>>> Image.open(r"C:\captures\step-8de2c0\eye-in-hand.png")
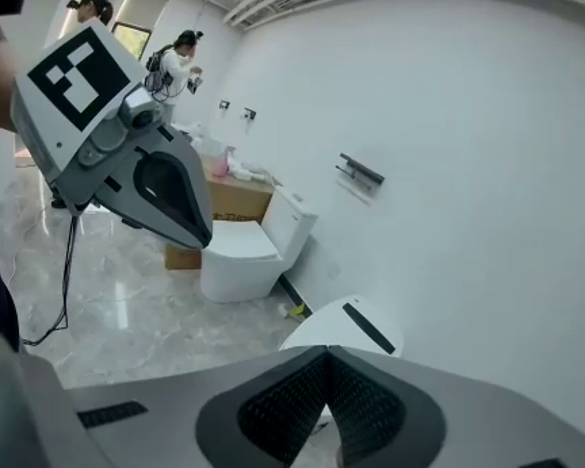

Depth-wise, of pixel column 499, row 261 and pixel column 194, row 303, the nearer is pixel column 499, row 261.
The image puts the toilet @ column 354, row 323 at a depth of 849 millimetres.
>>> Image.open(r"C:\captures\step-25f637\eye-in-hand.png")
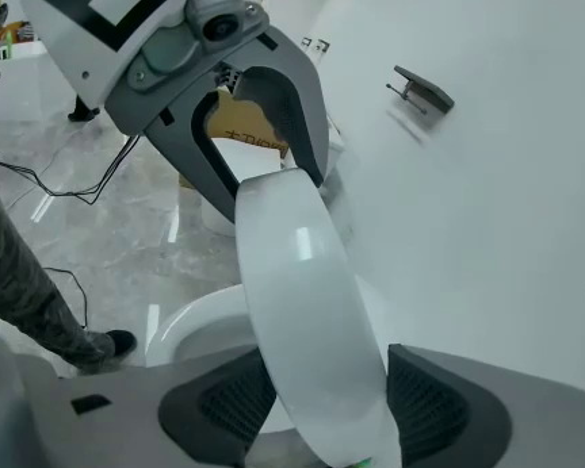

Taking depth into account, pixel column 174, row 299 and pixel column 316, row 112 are 1018 millimetres apart.
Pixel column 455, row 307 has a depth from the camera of 407 millimetres.
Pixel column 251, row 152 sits 1076 millimetres from the camera.
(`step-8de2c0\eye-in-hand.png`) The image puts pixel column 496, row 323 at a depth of 568 millimetres.
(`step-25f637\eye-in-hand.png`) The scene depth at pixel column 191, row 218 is 1199 millimetres.
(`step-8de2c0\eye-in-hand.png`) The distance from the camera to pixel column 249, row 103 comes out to 2427 millimetres.
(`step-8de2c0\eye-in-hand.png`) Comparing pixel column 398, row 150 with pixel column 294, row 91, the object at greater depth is pixel column 294, row 91.
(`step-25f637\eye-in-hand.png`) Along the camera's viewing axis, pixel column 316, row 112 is 126 millimetres out.
